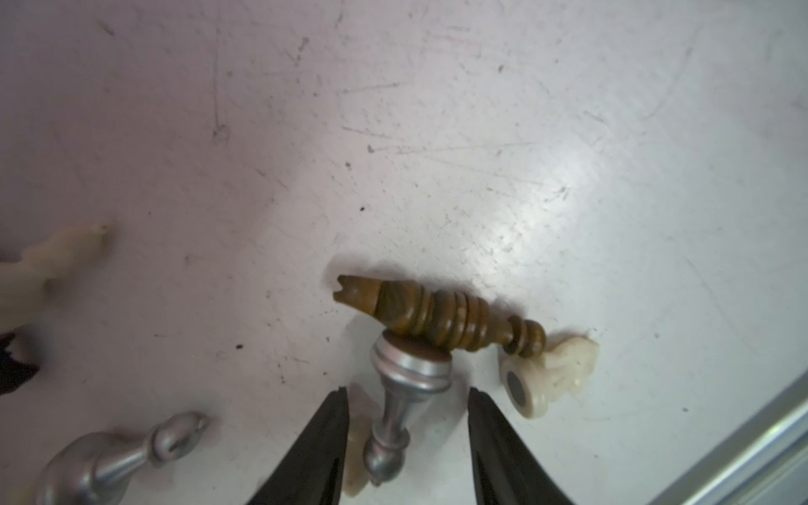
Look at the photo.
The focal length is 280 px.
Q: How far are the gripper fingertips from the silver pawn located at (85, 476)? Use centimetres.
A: 10.1 cm
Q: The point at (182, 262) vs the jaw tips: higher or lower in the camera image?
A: higher
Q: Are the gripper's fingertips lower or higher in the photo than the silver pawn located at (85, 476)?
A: higher
